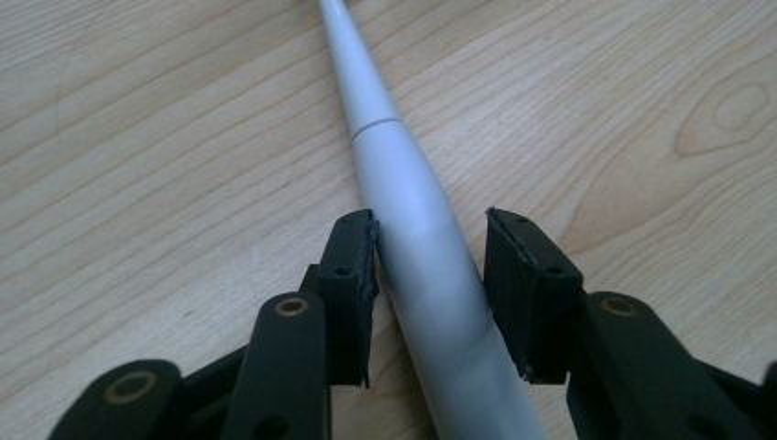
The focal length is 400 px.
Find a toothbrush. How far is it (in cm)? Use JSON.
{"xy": [479, 404], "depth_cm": 8.3}
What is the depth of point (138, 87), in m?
0.129
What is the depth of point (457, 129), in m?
0.131
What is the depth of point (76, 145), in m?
0.123
